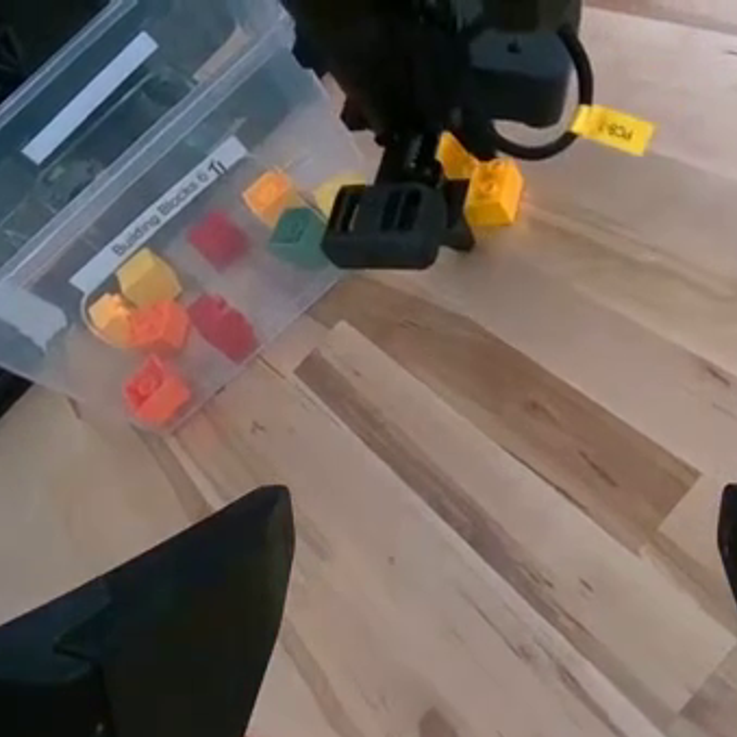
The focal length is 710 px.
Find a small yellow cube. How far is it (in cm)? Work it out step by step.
Location: (146, 281)
Edge pixels: (127, 299), (166, 265)
Apparent size = sqrt((166 - 127)^2 + (299 - 265)^2) = 52 px
Actual size: about 2.7 cm
Depth = focal length * actual size / apparent size = 710 * 2.7 / 52 = 36.9 cm
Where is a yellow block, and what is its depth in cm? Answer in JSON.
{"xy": [109, 311], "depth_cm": 36.6}
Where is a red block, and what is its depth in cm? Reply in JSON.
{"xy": [225, 327], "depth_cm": 41.8}
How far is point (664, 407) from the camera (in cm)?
31.2
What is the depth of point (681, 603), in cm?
27.1
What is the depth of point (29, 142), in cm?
44.4
